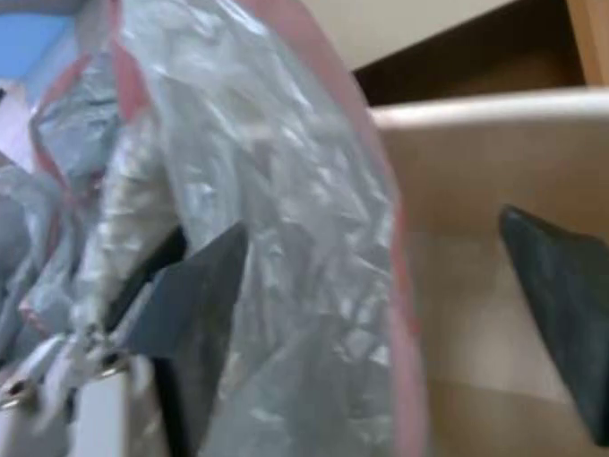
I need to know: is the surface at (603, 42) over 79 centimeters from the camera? No
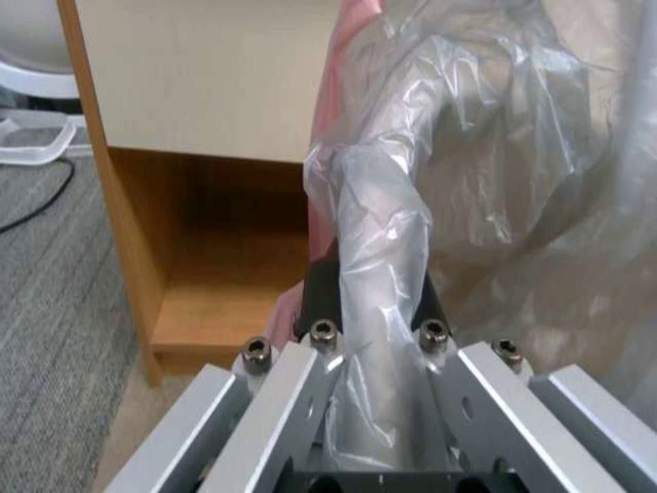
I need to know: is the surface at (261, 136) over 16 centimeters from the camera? Yes
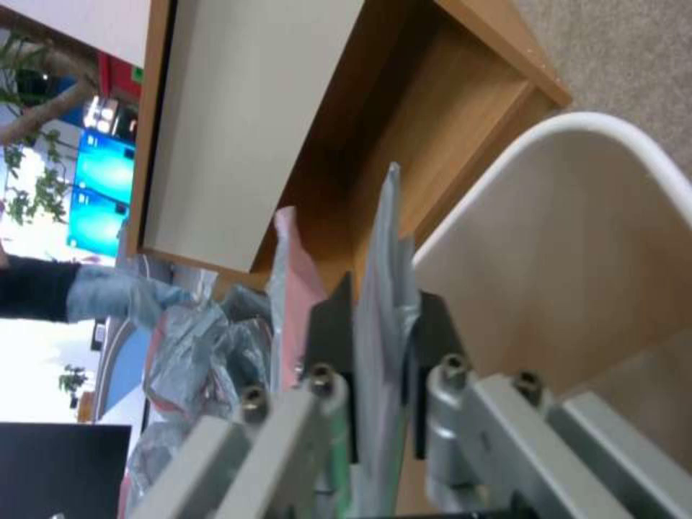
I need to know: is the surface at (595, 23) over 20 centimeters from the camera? Yes
